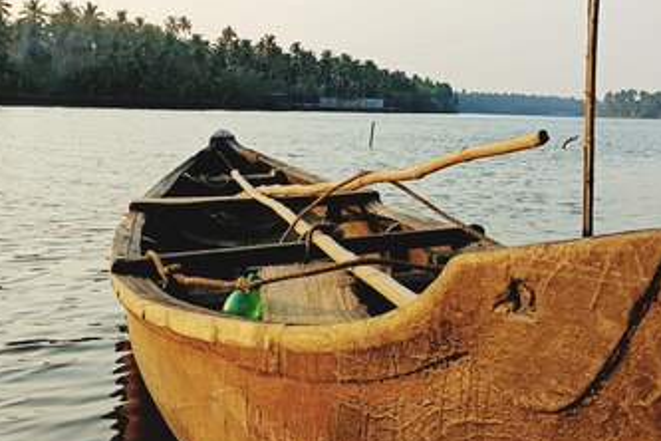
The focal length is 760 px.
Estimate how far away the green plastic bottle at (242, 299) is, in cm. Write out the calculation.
Edge pixels: (252, 272), (252, 320)
Physical size ≈ 22.2 cm
Size in pixels = 320 - 272 = 48 px
Distance from the camera = focal length × physical size / size in pixels = 760 × 22.2 / 48 = 351.5 cm
